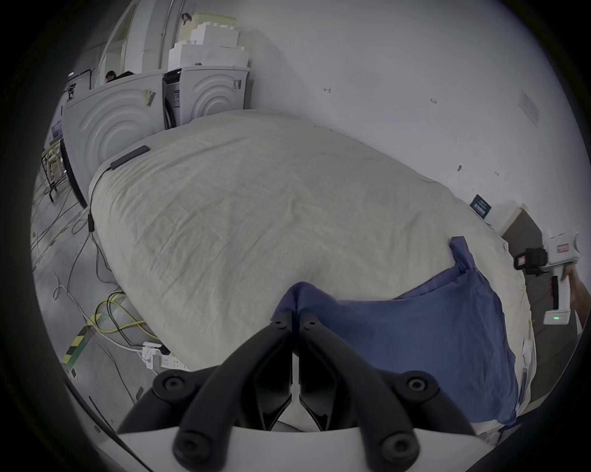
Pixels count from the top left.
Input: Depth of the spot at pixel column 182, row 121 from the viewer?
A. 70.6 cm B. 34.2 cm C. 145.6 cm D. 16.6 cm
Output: A
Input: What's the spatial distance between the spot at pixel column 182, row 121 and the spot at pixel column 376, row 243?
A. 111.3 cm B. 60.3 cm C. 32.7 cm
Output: A
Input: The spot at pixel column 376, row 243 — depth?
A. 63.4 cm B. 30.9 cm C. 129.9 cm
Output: B
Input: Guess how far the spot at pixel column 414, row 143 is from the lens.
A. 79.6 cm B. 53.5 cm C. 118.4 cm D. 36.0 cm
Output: A
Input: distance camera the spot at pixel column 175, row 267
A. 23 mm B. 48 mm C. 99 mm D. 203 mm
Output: D
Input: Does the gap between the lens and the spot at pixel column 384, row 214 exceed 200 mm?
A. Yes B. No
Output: A
